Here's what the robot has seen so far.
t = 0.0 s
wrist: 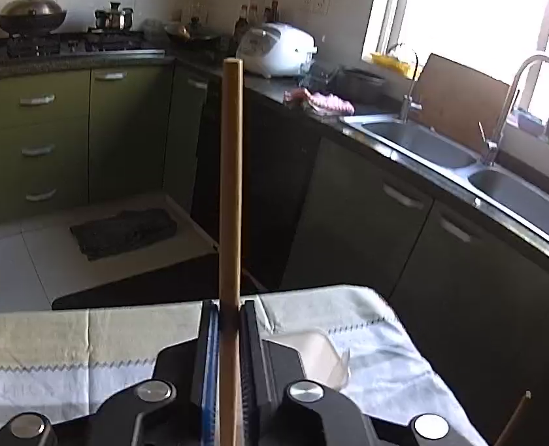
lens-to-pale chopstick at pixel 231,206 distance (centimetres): 13.2
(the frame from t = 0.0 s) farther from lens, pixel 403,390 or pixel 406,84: pixel 406,84
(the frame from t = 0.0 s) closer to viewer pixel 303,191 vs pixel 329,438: pixel 329,438
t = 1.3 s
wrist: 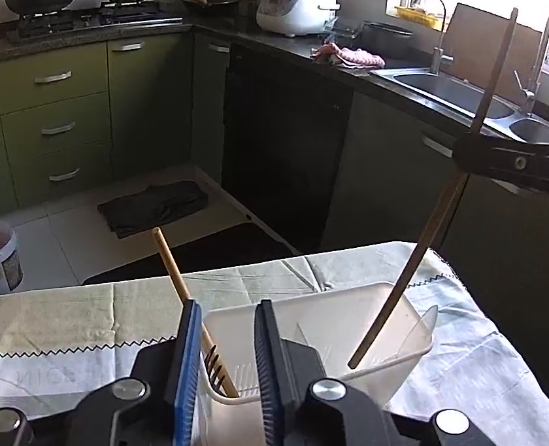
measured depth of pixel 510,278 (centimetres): 86.0
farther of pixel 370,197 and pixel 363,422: pixel 370,197
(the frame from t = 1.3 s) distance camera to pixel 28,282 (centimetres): 129.6
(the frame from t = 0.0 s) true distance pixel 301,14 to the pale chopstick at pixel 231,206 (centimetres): 190.3
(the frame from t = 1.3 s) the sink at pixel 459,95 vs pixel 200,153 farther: pixel 200,153
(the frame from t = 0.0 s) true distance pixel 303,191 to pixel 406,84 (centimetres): 65.8
